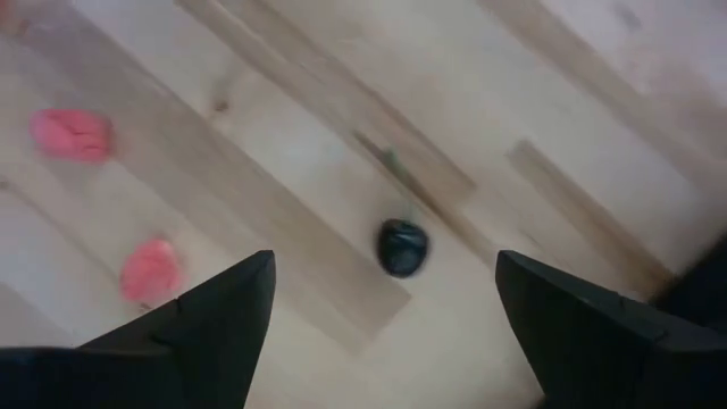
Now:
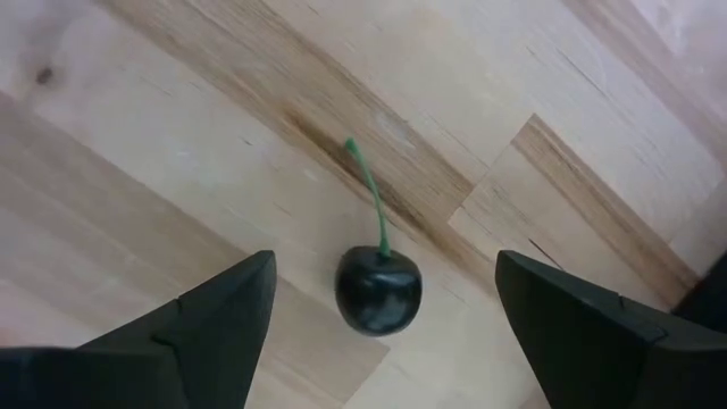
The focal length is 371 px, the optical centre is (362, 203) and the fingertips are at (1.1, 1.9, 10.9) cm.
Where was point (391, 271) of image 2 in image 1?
[409, 233]
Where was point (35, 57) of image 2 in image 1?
[217, 96]
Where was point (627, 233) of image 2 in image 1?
[603, 232]
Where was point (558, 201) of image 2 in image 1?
[543, 202]
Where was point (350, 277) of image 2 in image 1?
[384, 237]
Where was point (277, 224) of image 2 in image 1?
[342, 201]
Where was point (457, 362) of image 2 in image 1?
[459, 312]
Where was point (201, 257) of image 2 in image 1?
[298, 219]
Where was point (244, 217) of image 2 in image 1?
[323, 195]
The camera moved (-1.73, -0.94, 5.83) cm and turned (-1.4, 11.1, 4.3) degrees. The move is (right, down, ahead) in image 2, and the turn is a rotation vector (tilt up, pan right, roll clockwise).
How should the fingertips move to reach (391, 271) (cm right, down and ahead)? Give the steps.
Same point in image 1: (409, 233)
Lens distortion: small
With the camera's turn undone = (409, 233) rotated by (1.4, -11.1, -4.3) degrees = (339, 223)
Shift in x = 339 - 391 = -52 px
Pixels from centre = 339 - 362 = -23 px
Depth = (focal length * move right - pixels from centre * move ahead) / shift = (371 * (-1.73) - (-23) * 5.83) / (-52) = (-641.83 - (-134.09)) / (-52) = -507.74 / (-52) = 9.8 cm
Right of the camera = (x - centre x) * depth / focal length = (391 - 362) * 9.8 / 371 = 0.8 cm
Down from the camera = (y - centre y) * depth / focal length = (271 - 203) * 9.8 / 371 = 1.8 cm
Offset = (right, down, depth) - fingertips = (0.8, 1.8, 9.8) - (1.1, 1.9, 10.9) = (-0.3, -0.1, -1.1) cm
Would closing now pinch that exact spot? yes
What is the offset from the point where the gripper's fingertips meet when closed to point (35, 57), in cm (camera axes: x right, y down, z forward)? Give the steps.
Same point in image 1: (217, 96)
Lens distortion: small
With the camera's turn undone = (217, 96) rotated by (1.4, -11.1, -4.3) degrees = (115, 89)
Shift in x = 115 - 35 = 80 px
Pixels from centre = 115 - 362 = -247 px
Depth = (focal length * move right - pixels from centre * move ahead) / shift = (371 * (-1.73) - (-247) * 5.83) / 80 = (-641.83 - (-1440.01)) / 80 = 798.18 / 80 = 10.0 cm
Right of the camera = (x - centre x) * depth / focal length = (35 - 362) * 10.0 / 371 = -8.8 cm
Down from the camera = (y - centre y) * depth / focal length = (57 - 203) * 10.0 / 371 = -3.9 cm
Offset = (right, down, depth) - fingertips = (-8.8, -3.9, 10.0) - (1.1, 1.9, 10.9) = (-9.9, -5.8, -0.9) cm
Would closing now pinch that exact spot? no
